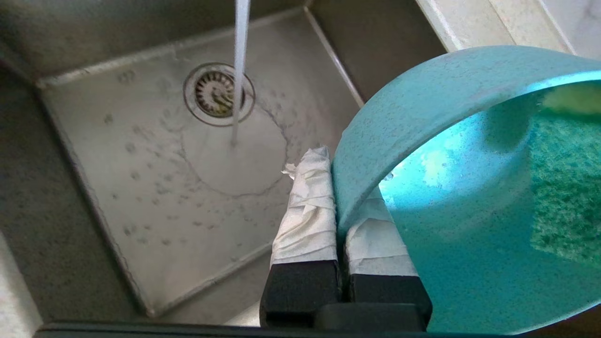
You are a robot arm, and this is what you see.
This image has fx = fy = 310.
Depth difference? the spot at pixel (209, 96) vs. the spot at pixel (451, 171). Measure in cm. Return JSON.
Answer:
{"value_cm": 34.3}
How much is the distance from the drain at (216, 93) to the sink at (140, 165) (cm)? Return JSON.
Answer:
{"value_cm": 17.1}
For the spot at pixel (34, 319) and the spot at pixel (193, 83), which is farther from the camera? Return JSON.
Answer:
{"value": "spot at pixel (193, 83)"}
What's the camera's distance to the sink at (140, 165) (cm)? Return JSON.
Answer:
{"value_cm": 45.6}
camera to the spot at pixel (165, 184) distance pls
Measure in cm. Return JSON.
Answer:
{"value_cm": 46.0}
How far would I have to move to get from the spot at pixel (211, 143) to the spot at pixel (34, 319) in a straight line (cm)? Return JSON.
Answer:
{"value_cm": 32.1}
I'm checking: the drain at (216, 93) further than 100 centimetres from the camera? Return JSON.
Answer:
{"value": false}
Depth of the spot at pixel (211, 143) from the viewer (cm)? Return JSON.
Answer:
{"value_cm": 49.7}
